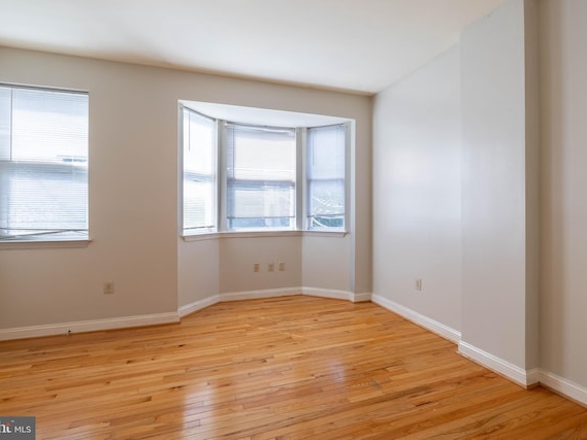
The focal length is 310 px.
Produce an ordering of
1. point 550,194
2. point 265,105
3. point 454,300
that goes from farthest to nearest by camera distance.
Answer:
1. point 265,105
2. point 454,300
3. point 550,194

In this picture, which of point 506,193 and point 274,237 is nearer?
point 506,193

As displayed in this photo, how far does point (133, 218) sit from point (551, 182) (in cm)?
351

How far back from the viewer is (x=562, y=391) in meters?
1.95

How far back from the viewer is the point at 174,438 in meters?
1.58

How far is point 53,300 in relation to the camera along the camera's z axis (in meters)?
2.93

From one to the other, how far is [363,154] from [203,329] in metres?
2.82

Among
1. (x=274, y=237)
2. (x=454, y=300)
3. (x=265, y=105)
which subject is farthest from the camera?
(x=274, y=237)

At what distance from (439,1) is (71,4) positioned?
2641mm

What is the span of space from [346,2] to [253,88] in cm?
158

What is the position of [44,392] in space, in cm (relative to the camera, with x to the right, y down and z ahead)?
(-161, 112, 200)

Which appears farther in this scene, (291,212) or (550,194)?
(291,212)

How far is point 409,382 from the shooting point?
6.91 ft

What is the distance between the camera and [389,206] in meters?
3.71

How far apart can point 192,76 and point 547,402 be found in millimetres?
4016

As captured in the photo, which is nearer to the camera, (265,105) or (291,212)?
(265,105)

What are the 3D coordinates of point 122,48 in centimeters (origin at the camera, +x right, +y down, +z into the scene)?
(-157, -157, 282)

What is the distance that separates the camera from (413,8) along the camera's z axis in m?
2.27

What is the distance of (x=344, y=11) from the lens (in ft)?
7.59

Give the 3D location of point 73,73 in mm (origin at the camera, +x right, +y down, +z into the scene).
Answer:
(-2098, -1399, 2950)

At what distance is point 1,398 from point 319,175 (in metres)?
3.72

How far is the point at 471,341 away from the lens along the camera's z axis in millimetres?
2456

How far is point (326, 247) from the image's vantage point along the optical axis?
4.26 meters
